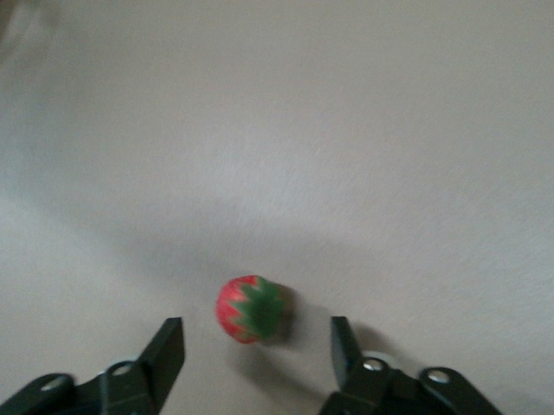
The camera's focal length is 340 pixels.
Input: The surface at column 153, row 197 vs the surface at column 405, row 173: is the first one nearer the camera? (Y/N)
Output: N
Input: Find the depth of the surface at column 284, row 352. No need to be exact. Use a full sentence.
Output: Relative to the camera, the surface at column 284, row 352 sits at a depth of 0.17 metres.
Input: How much is the distance from the surface at column 434, row 22 to the surface at column 343, row 239? No need to be exact. Use a full sentence.
Output: Between the surface at column 434, row 22 and the surface at column 343, row 239, the distance is 0.13 metres.
Input: What is the true 3D distance from the surface at column 151, row 312 to the surface at column 284, row 352? No need to be exact. Use a full sentence.
Output: A straight line from the surface at column 151, row 312 to the surface at column 284, row 352 would be 0.09 metres long.
Input: Determine whether the surface at column 151, row 312 is located at a distance greater than 0.27 metres from the camera. (Y/N)
Output: N
Input: Range to the surface at column 343, row 239? No need to be exact. Use a full sentence.
Output: The photo places the surface at column 343, row 239 at a depth of 0.17 metres.
Input: The surface at column 116, row 260 vs the surface at column 434, row 22, which is nearer the lens? Use a full sentence.
Output: Of the surface at column 116, row 260 and the surface at column 434, row 22, the camera is closer to the surface at column 434, row 22.
